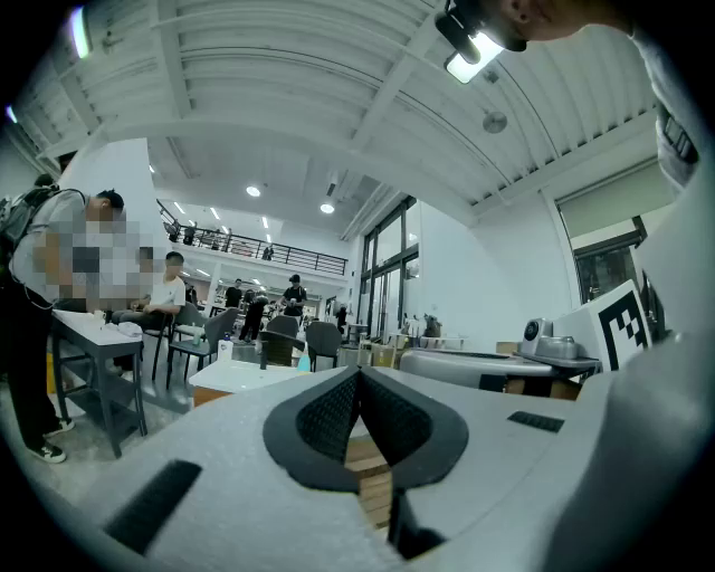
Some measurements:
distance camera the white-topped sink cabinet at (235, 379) roughly 68.0 cm
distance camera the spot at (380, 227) roughly 591.4 cm
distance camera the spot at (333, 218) roughly 715.6 cm
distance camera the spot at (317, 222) roughly 693.6 cm
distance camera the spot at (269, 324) roughly 206.8 cm
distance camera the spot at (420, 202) roughly 349.7 cm
